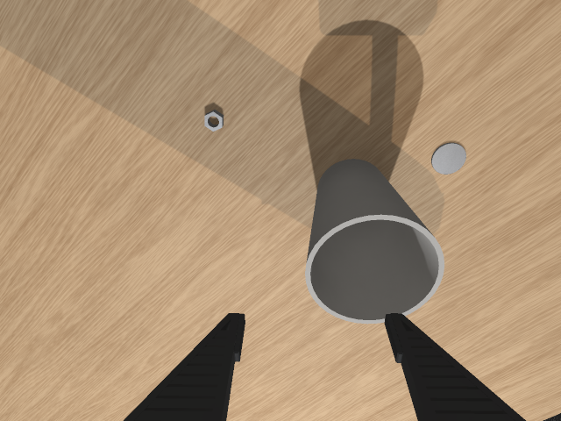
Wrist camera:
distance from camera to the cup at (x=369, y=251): 0.280 meters
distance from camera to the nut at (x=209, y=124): 0.281 meters
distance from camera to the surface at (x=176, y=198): 0.317 meters
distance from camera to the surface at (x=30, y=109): 0.285 meters
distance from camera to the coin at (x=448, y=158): 0.288 meters
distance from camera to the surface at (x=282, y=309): 0.373 meters
